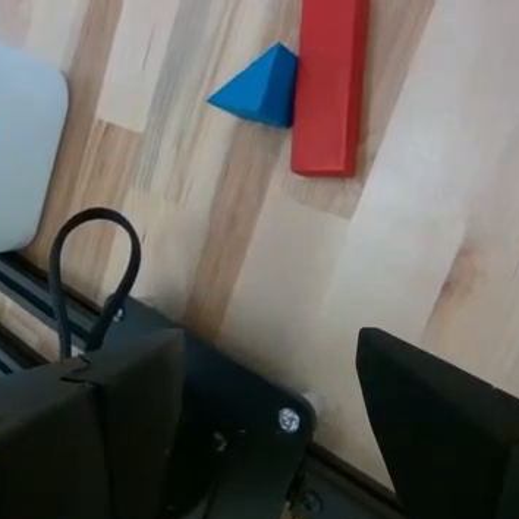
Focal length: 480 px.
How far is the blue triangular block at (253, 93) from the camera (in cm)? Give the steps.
Actual span ≈ 2.7 cm
Edges: (247, 119), (264, 52)
Apparent span = sqrt((264 - 247)^2 + (119 - 52)^2) = 69 px
Depth = focal length * actual span / apparent span = 480 * 2.7 / 69 = 18.8 cm
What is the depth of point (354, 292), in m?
0.206
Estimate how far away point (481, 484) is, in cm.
6.1
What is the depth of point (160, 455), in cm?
8.4
